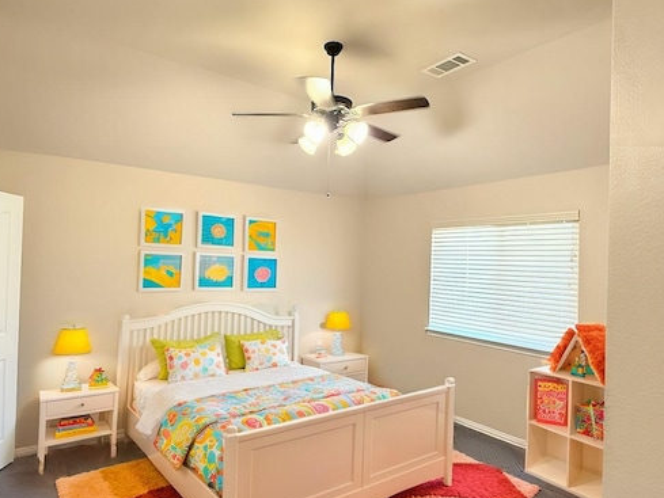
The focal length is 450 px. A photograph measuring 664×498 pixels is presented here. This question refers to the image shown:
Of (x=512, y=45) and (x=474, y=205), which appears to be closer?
(x=512, y=45)

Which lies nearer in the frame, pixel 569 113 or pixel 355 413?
pixel 355 413

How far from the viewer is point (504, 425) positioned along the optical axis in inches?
164

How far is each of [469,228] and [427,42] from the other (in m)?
2.22

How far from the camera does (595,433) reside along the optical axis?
2969mm

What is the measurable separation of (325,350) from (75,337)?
274 centimetres

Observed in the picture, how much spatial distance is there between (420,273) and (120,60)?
11.7ft

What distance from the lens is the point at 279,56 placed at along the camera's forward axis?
10.5 feet

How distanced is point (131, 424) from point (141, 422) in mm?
580

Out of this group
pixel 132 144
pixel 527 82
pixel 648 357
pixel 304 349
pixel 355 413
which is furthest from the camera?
pixel 304 349

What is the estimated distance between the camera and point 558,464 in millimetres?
3273

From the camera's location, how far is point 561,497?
316cm

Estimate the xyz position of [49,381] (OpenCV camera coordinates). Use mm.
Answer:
(-2396, 1130, 3740)

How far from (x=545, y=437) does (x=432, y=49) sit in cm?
295

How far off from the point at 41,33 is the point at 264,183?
95.2 inches

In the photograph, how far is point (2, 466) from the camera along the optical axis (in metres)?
3.33

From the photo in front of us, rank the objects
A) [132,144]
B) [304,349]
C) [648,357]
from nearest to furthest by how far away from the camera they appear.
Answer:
[648,357] → [132,144] → [304,349]

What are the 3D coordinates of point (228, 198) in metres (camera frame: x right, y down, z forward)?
(-1.10, -0.53, 4.74)

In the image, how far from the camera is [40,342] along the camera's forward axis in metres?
3.71

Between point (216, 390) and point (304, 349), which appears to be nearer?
point (216, 390)

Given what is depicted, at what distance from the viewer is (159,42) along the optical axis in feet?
10.0

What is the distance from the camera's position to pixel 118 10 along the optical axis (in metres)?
2.68

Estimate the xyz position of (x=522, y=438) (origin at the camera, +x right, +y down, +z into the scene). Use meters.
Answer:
(1.72, 1.72, 4.03)
